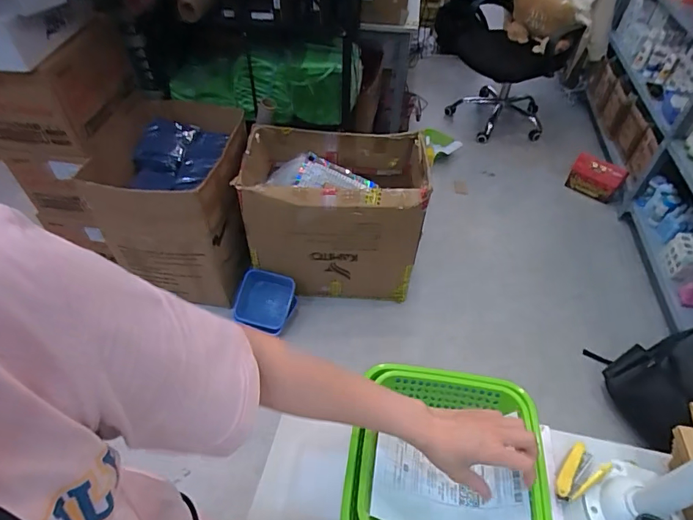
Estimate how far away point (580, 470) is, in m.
0.595
